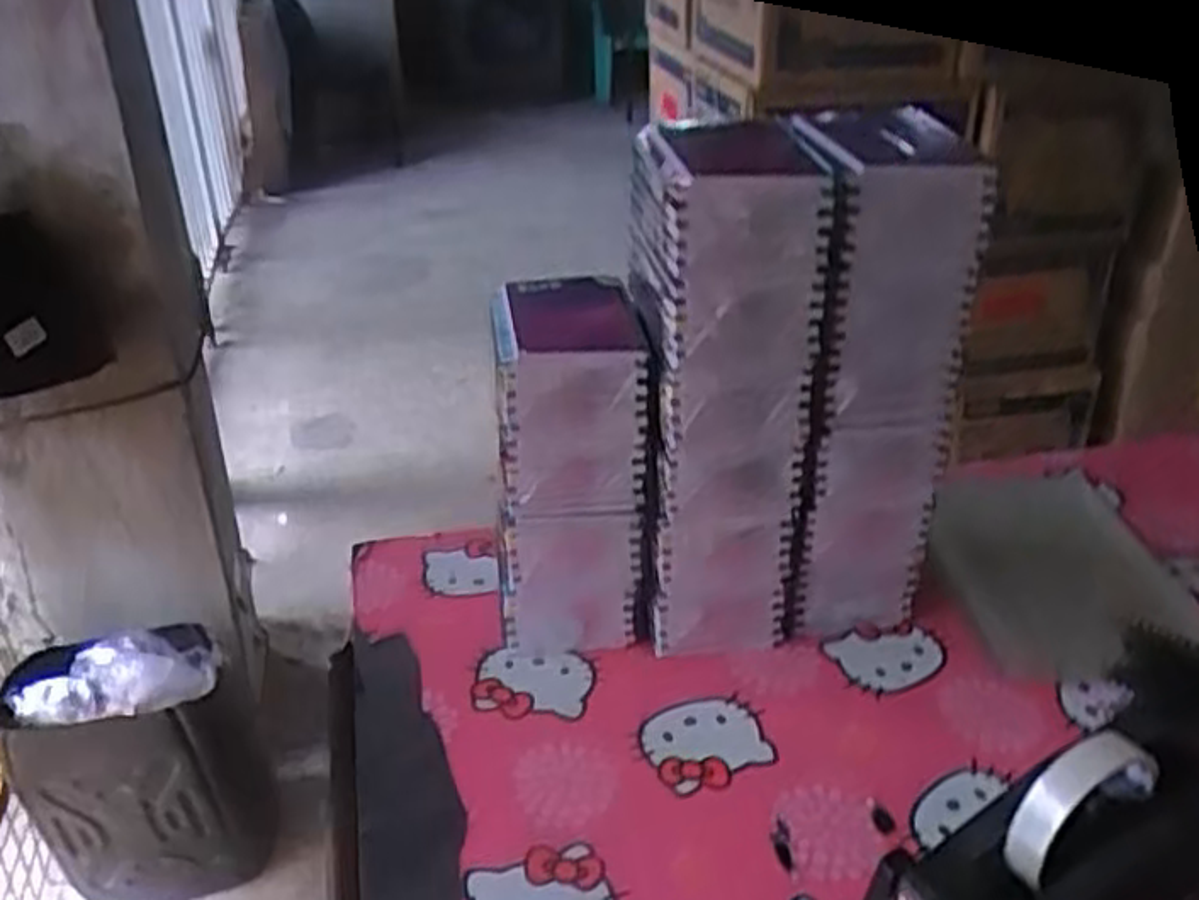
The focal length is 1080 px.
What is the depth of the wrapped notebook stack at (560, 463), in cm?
74.5
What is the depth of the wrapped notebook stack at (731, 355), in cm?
71.5
